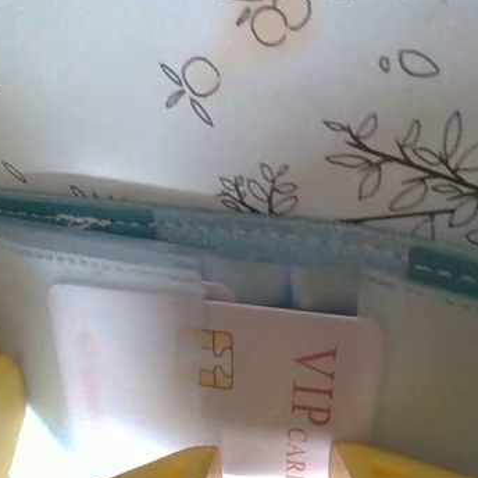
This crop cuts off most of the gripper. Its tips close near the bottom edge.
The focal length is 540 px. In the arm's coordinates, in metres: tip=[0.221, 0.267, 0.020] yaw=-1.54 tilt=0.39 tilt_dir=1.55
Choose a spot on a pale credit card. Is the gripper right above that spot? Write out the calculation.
Pale credit card: pixel (289, 389)
Going straight down, the gripper lands at: (292, 443)
Error right in the image ≈ 0.000 m
Error up in the image ≈ 0.012 m
Image right, in the arm's axes = (cos(yaw), sin(yaw)) = (cos(-1.54), sin(-1.54)) = (0.031, -1.000)
Image up, in the arm's axes = (-sin(yaw), cos(yaw)) = (1.000, 0.031)
Move = error right * image right + error up * image up = 0.000 * (0.031, -1.000) + 0.012 * (1.000, 0.031) = (0.012, 0.000) m
Goal = tip + move = (0.221, 0.267) + (0.012, 0.000) = (0.233, 0.267) m
Length of the move = sqrt(0.012^2 + 0.000^2) = 0.012 m
Lined up (within 0.02 m)? 0.012 < 0.02, so yes
